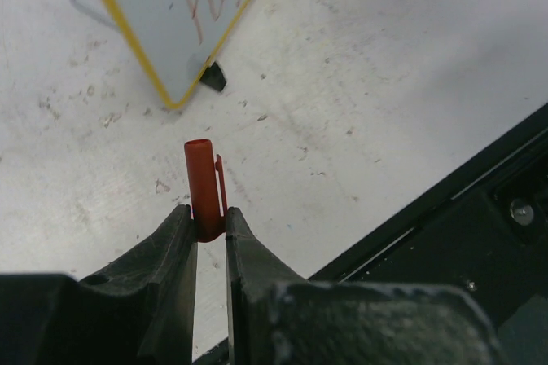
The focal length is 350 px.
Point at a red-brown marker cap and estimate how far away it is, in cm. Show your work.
Pixel: (201, 163)
Edges: (200, 140), (214, 239)
Apparent span = √((214 − 200)² + (239 − 140)²) = 100 px
Real span ≈ 4.0 cm
Distance = focal length × real span / apparent span = 350 × 4.0 / 100 = 14.0 cm
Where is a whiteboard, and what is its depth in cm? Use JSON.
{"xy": [174, 10], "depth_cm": 25.6}
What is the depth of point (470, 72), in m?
0.41
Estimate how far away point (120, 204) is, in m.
0.32
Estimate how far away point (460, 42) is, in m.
0.42
